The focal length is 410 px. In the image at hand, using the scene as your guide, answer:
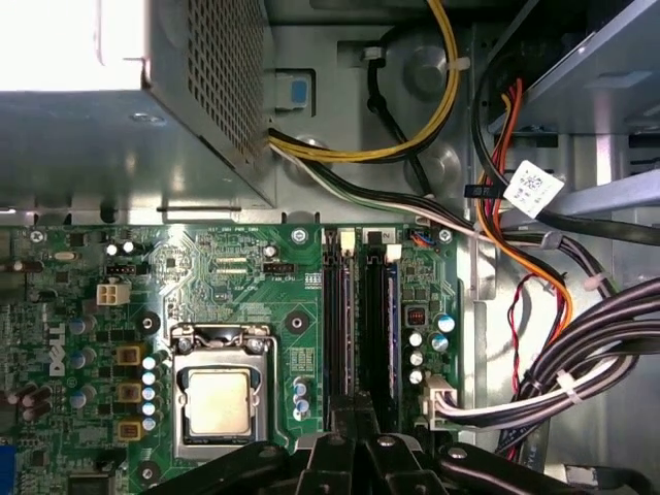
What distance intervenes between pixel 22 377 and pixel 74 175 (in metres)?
0.135

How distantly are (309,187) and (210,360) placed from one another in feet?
0.326

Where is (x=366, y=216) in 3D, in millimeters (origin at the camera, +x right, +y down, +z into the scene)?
(20, -18, 209)

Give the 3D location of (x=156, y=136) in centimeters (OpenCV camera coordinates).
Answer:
(-3.7, -2.5, 8.8)

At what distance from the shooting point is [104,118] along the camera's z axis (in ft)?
0.251

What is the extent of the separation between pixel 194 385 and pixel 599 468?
17.7 cm

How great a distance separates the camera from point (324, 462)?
94 mm

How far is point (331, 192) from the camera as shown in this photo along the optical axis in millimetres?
212

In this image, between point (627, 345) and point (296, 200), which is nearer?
point (627, 345)

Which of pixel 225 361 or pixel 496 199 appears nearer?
pixel 496 199

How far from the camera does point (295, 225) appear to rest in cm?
20.5

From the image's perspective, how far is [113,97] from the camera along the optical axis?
0.220 feet

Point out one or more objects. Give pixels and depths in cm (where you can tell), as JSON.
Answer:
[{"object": "green motherboard", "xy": [207, 279], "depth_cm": 20.4}, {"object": "cables", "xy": [578, 352]}]

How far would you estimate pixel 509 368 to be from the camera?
211 mm

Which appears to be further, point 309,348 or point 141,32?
point 309,348

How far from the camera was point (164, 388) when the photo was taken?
0.657ft

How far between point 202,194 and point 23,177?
0.061 m

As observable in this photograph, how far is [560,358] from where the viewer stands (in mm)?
145
